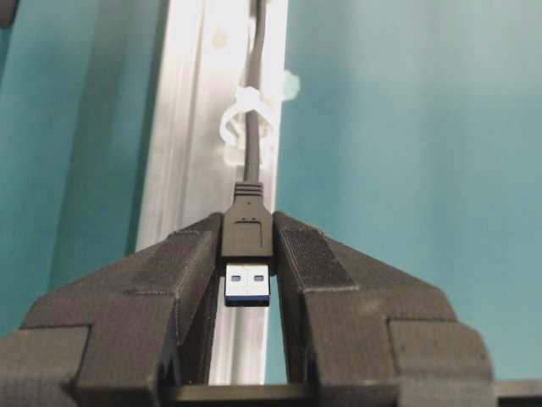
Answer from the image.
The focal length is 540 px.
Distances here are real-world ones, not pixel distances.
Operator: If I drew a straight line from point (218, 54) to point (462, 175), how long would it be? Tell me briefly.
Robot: Just about 14.2 centimetres.
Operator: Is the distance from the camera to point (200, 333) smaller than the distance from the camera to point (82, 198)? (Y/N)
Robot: Y
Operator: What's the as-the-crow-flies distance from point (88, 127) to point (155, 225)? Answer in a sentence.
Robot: I get 7.5 centimetres.
